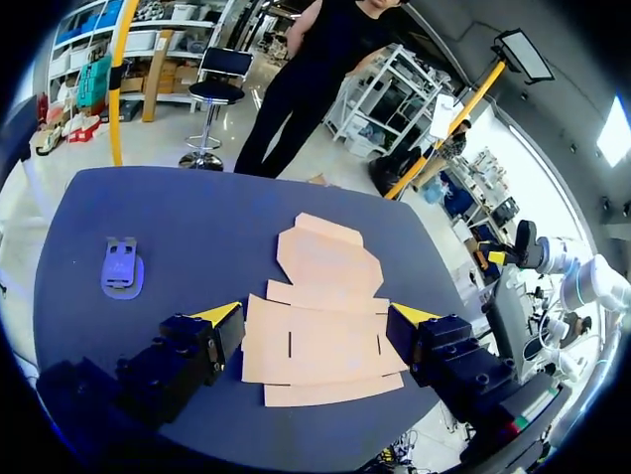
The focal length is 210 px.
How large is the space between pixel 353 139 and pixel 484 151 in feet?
11.006

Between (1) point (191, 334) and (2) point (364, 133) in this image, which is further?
(2) point (364, 133)

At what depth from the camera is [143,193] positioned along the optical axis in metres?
0.308

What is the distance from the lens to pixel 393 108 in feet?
8.662

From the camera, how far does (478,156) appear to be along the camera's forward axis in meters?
3.434

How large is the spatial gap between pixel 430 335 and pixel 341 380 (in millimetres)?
313

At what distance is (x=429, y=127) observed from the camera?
10.060ft

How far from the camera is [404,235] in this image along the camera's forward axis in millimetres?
672

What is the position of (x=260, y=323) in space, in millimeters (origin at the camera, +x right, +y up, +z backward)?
(-85, -134, -298)

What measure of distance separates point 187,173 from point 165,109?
2169 mm

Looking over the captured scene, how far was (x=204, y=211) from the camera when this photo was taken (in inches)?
14.35

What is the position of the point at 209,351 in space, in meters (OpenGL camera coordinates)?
(-0.043, -0.047, -0.068)

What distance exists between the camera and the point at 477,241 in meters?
3.265

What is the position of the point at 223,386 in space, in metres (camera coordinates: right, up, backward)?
(-0.128, -0.209, -0.217)

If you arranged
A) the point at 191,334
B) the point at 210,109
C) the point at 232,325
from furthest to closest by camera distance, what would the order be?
1. the point at 210,109
2. the point at 232,325
3. the point at 191,334

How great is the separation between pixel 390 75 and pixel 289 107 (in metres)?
2.326

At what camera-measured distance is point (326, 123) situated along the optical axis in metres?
3.025

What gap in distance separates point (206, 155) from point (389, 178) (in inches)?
79.96

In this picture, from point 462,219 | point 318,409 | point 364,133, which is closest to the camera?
point 318,409

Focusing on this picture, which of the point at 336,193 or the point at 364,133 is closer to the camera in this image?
the point at 336,193

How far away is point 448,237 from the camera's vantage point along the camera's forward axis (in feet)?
9.840

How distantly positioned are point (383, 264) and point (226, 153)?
5.506 feet

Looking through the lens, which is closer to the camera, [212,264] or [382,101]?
[212,264]
